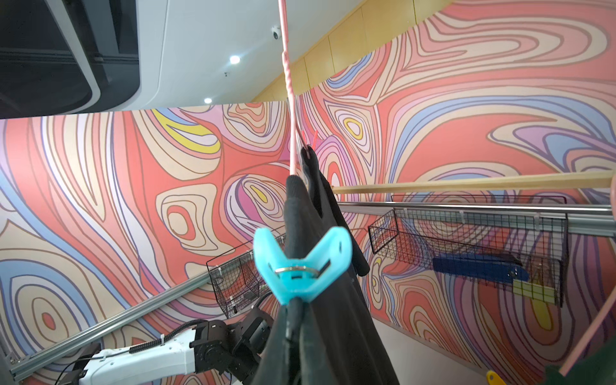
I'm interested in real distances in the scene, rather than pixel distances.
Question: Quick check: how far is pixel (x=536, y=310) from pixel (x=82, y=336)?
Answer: 1.182m

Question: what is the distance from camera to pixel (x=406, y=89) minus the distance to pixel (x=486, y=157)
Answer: 0.109m

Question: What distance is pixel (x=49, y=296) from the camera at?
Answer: 0.560m

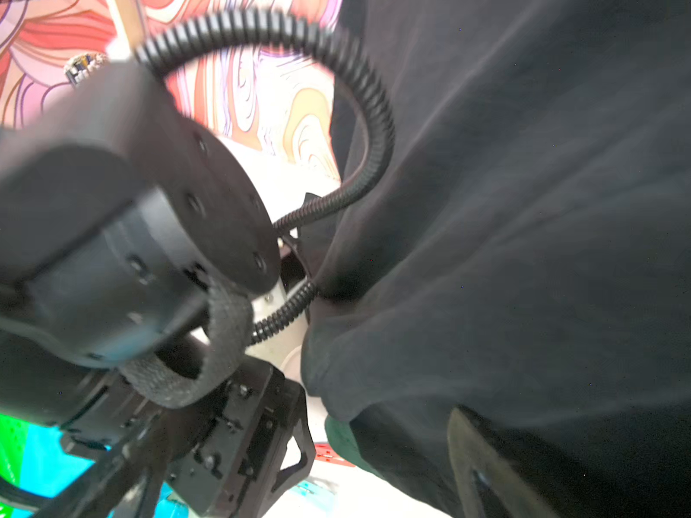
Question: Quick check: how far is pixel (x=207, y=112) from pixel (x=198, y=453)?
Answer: 0.839m

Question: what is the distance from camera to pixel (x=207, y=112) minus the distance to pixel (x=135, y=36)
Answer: 0.411m

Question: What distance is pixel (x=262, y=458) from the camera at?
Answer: 0.145m

